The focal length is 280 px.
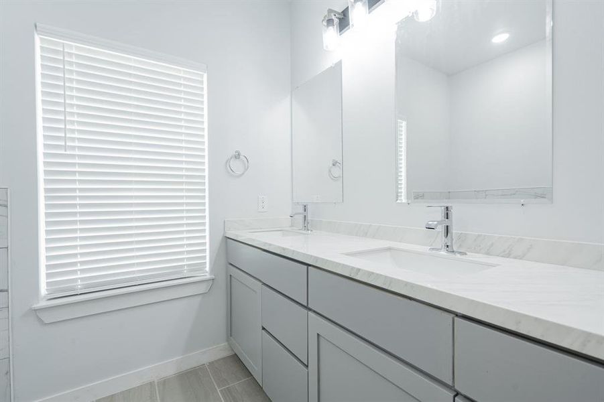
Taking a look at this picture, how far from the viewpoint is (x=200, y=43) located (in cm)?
185

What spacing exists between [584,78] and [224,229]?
1.85 metres

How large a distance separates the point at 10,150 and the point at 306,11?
193 cm

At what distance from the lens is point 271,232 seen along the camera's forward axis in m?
1.96

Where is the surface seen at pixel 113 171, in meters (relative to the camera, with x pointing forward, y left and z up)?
(1.58, 1.05, 0.16)

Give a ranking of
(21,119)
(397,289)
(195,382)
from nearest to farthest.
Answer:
(397,289)
(21,119)
(195,382)

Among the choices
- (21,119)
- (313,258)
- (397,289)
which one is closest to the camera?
(397,289)

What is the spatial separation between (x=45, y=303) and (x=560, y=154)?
226 cm

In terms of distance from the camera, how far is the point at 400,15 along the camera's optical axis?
54.4 inches

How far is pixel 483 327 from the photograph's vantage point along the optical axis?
57cm

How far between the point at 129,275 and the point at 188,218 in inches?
18.0

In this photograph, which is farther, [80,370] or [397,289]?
[80,370]

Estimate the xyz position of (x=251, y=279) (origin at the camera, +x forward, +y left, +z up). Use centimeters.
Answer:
(157, 28, -44)

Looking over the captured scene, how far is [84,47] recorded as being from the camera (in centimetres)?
152

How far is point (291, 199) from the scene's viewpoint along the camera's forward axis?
221 cm

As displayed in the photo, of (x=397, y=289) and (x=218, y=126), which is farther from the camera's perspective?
(x=218, y=126)

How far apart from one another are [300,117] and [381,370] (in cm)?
174

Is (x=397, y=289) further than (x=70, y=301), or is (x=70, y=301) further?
(x=70, y=301)

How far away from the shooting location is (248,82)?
6.64ft

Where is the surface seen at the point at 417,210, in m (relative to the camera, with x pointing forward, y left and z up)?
(1.32, -0.54, -0.04)

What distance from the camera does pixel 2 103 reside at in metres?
1.32

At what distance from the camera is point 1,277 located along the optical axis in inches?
52.1

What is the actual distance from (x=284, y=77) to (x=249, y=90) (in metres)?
0.34
